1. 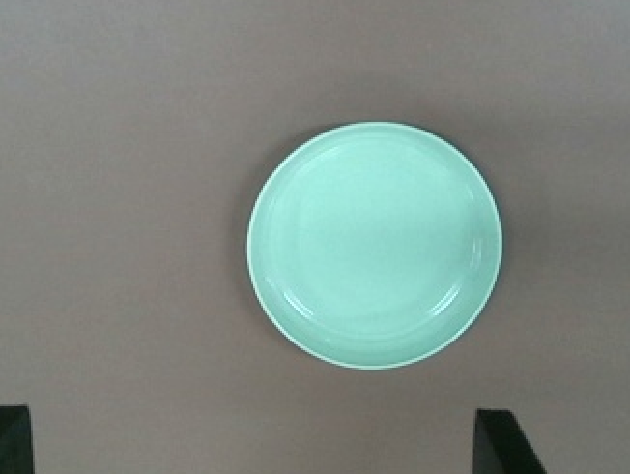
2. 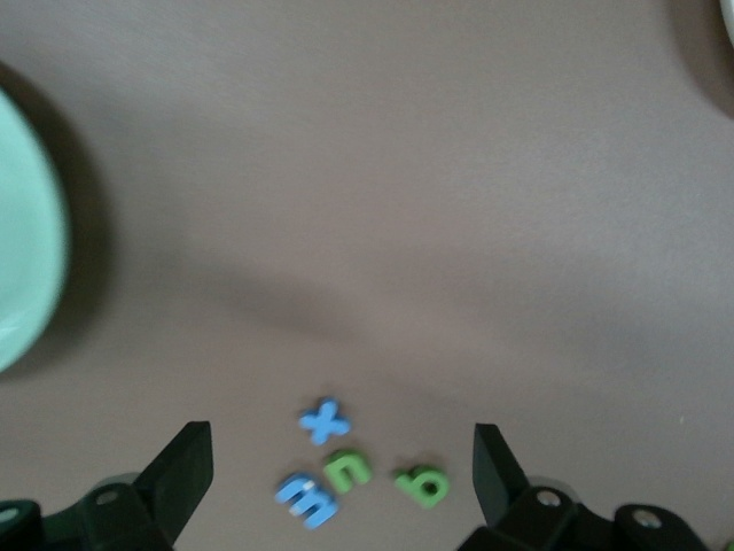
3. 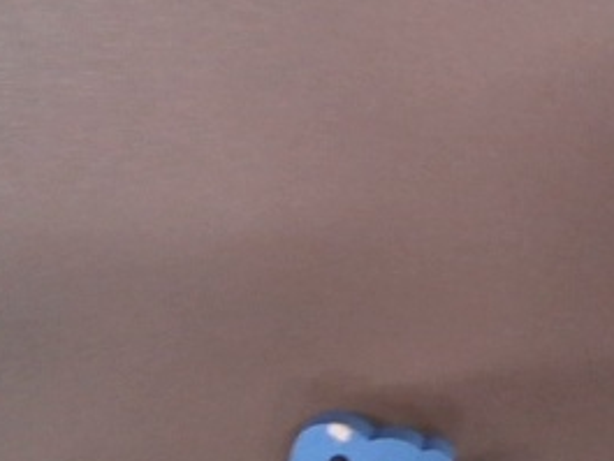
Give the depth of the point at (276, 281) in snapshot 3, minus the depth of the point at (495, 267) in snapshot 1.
-15.4 inches
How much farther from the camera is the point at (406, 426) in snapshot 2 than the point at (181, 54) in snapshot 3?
3.2 inches
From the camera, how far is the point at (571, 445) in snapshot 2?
About 11.3 inches
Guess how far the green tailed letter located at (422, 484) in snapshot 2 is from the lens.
About 11.5 inches
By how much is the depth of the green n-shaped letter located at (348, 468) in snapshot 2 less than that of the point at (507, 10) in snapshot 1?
11.5 inches
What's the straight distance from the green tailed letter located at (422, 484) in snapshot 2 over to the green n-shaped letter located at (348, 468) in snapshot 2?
About 2.0 inches
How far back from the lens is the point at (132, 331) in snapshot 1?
About 24.8 inches
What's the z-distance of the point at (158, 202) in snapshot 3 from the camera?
About 8.2 inches
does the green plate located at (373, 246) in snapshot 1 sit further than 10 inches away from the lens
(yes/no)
Yes
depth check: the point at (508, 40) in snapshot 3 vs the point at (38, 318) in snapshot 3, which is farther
The point at (38, 318) in snapshot 3
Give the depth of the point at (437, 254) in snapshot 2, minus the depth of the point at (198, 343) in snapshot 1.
-14.9 inches
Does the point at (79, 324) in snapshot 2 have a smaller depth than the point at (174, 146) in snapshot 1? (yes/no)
Yes
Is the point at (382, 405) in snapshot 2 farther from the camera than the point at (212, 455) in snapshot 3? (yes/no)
Yes
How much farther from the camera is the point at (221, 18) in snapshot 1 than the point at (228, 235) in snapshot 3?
14.3 inches
